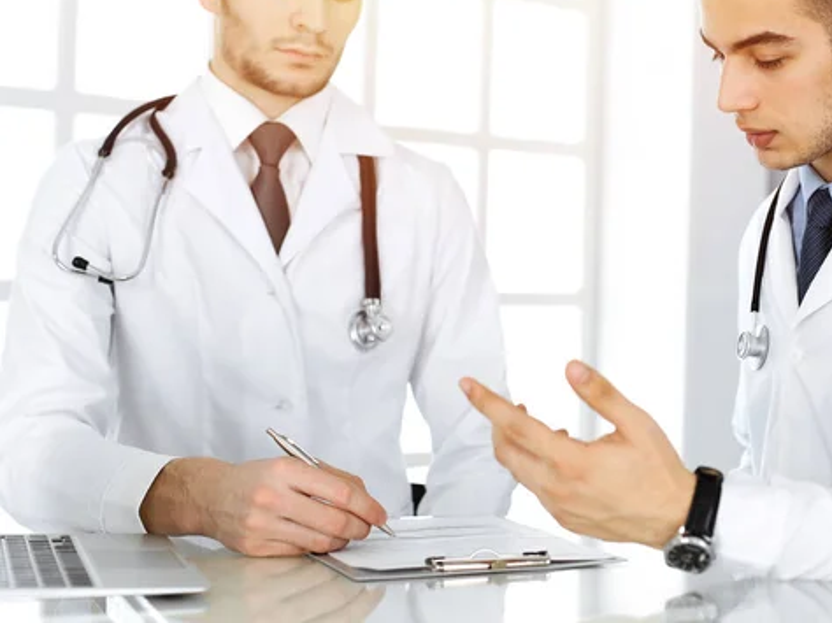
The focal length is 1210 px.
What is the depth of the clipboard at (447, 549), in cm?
106.6
